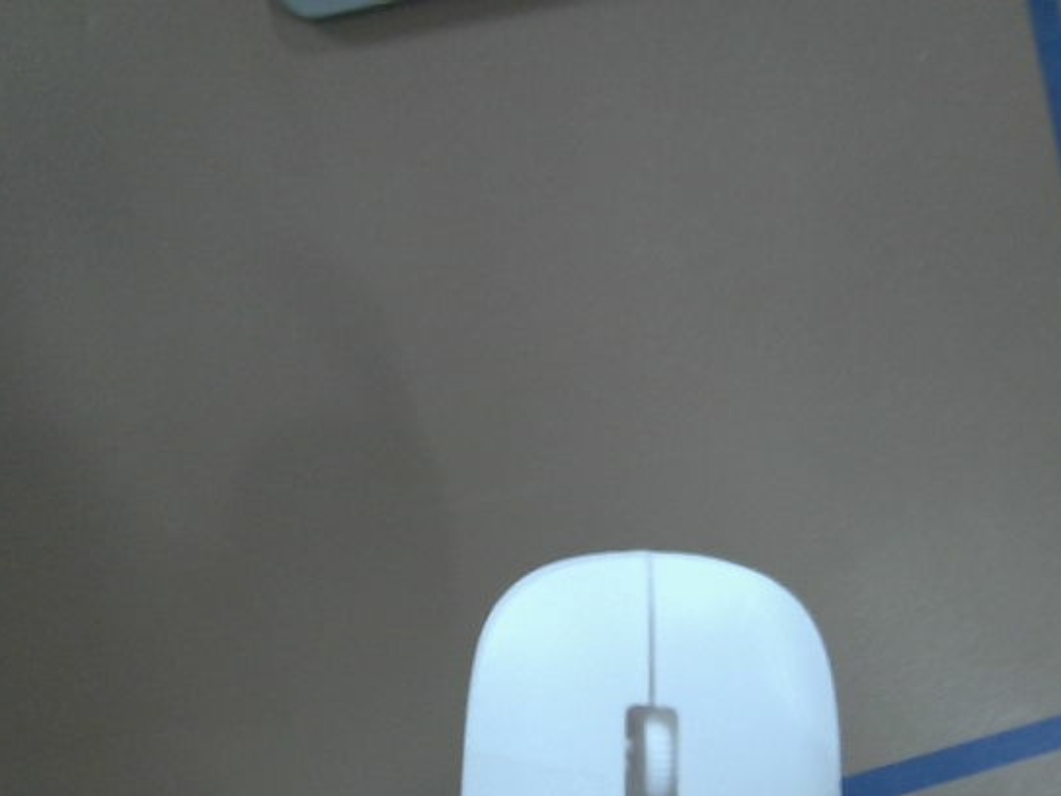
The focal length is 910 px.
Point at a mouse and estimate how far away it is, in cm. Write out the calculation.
Position in the image: (615, 654)
Opposite edges: (465, 743), (837, 743)
Apparent size = 837 - 465 = 372 px
Real size: about 5.1 cm
Distance from the camera = focal length * real size / apparent size = 910 * 5.1 / 372 = 12.5 cm
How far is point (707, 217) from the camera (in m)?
0.256
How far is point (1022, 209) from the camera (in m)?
0.262
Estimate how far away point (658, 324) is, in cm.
25.7
